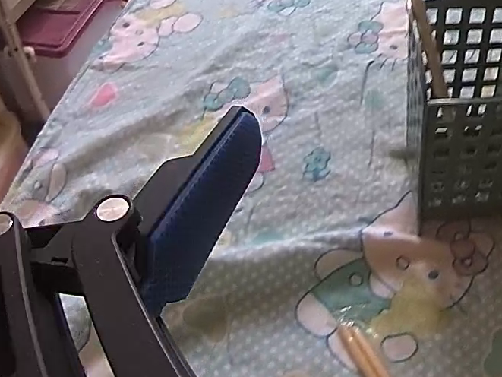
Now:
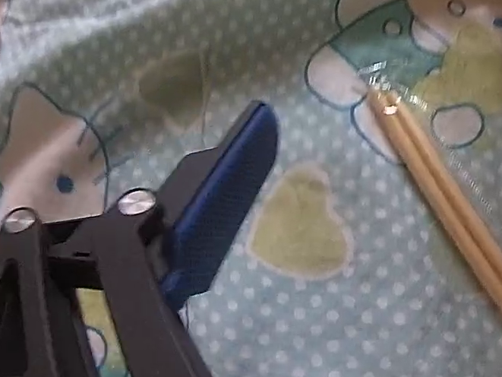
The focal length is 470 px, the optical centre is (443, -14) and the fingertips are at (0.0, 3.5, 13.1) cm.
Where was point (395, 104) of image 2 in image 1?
[355, 334]
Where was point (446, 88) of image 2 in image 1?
[392, 322]
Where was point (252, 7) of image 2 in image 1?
[256, 270]
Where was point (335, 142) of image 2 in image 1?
[316, 359]
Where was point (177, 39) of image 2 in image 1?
[206, 288]
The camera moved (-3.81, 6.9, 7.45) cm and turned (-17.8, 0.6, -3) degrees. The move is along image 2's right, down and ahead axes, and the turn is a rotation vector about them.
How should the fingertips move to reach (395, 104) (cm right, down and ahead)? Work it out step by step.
In image 1: (355, 334)
Lens distortion: too large to triangulate
Depth ≈ 16.1 cm
Right of the camera = (x - centre x) * depth / focal length = (395 - 443) * 16.1 / 470 = -1.6 cm
Down from the camera = (y - centre y) * depth / focal length = (104 - (-14)) * 16.1 / 470 = 4.0 cm
Offset = (right, down, depth) - fingertips = (-1.6, 4.0, 16.1) - (0.0, 3.5, 13.1) = (-1.6, 0.5, 3.0) cm
Between the fingers? no
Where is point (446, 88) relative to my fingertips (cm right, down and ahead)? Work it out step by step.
In image 1: (392, 322)
Lens distortion: too large to triangulate
Depth ≈ 17.0 cm
Right of the camera = (x - centre x) * depth / focal length = (446 - 443) * 17.0 / 470 = 0.1 cm
Down from the camera = (y - centre y) * depth / focal length = (88 - (-14)) * 17.0 / 470 = 3.7 cm
Offset = (right, down, depth) - fingertips = (0.1, 3.7, 17.0) - (0.0, 3.5, 13.1) = (0.1, 0.2, 3.9) cm
Between the fingers? no
